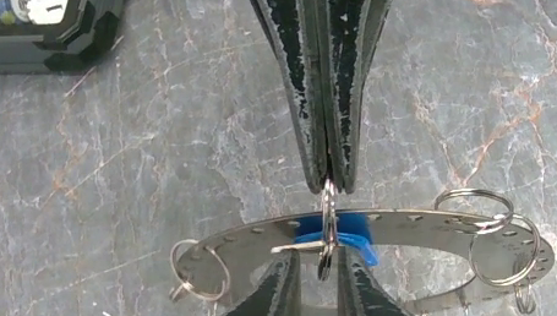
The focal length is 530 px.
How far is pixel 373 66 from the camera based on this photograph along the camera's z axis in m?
0.41

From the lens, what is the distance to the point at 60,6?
1.406 feet

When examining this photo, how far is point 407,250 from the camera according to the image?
349 mm

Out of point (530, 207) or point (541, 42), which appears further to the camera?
point (541, 42)

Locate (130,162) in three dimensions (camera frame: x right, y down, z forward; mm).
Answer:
(-113, 4, 421)

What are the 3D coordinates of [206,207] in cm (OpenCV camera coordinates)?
(-5.2, 3.7, 39.2)

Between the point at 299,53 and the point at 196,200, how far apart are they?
29.8 centimetres

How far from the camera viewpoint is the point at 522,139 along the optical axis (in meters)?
0.36

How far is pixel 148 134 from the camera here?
427 millimetres

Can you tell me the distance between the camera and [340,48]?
10.9 centimetres

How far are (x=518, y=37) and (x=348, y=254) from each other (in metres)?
0.32

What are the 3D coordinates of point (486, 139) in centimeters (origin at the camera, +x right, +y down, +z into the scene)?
(14.8, -1.3, 36.6)

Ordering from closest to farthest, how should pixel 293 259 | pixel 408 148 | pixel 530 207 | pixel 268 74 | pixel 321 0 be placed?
pixel 321 0
pixel 293 259
pixel 530 207
pixel 408 148
pixel 268 74

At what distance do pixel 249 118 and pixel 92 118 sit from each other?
5.17 inches

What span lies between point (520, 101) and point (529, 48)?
0.04 meters

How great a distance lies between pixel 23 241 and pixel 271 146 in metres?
0.20

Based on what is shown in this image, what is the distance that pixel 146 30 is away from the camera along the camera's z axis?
467mm

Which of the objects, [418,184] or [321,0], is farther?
[418,184]

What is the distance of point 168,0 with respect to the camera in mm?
475

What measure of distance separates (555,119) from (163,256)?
0.30 m

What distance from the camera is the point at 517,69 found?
0.38 metres

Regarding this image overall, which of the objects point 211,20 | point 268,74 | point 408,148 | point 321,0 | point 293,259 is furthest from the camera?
point 211,20

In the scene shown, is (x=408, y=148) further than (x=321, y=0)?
Yes
